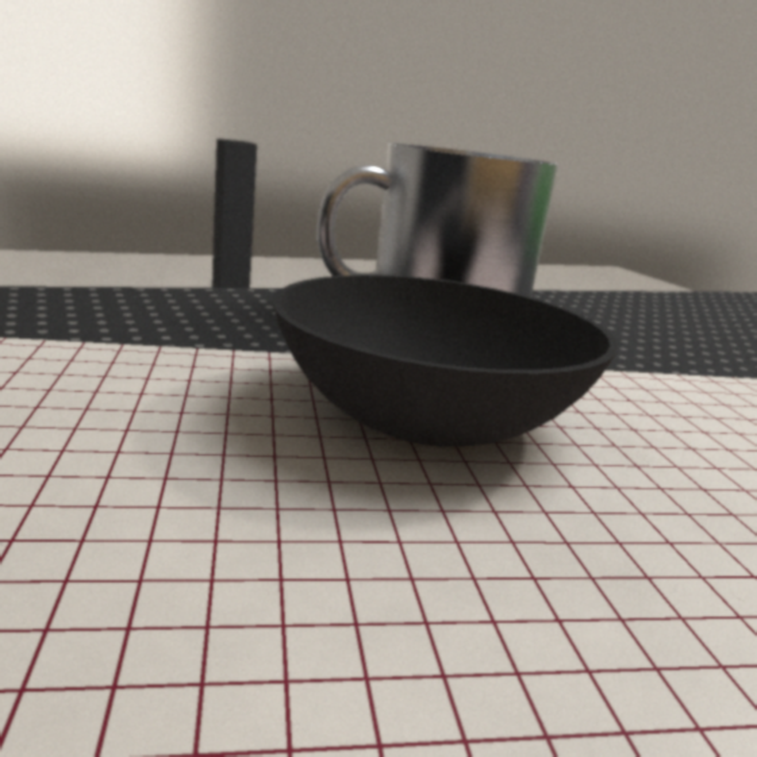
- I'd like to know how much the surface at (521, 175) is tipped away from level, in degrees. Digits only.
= 89
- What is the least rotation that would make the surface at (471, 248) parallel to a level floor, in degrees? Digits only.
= 89
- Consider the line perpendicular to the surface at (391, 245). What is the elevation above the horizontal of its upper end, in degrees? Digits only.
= 0
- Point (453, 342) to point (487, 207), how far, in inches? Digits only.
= 3.3
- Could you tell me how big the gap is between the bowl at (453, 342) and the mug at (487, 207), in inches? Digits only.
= 1.7
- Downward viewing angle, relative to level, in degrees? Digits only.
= 20
